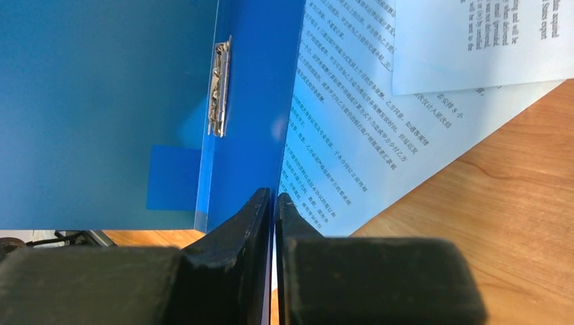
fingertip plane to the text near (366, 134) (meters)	0.07
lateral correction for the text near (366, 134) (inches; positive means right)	+3
